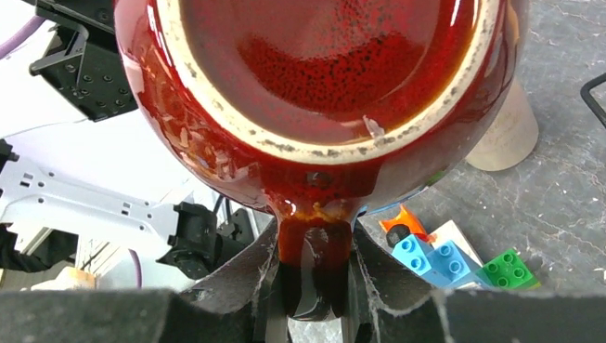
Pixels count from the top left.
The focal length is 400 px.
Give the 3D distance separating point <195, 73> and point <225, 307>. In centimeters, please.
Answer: Roughly 4.0 centimeters.
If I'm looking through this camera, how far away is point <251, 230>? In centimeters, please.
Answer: Roughly 66.8 centimeters.
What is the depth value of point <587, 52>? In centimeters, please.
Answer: Roughly 42.5 centimeters.
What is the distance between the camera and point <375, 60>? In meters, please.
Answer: Roughly 0.078 meters.
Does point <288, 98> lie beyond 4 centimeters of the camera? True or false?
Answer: True.
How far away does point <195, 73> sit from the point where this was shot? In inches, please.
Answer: Roughly 2.8 inches.
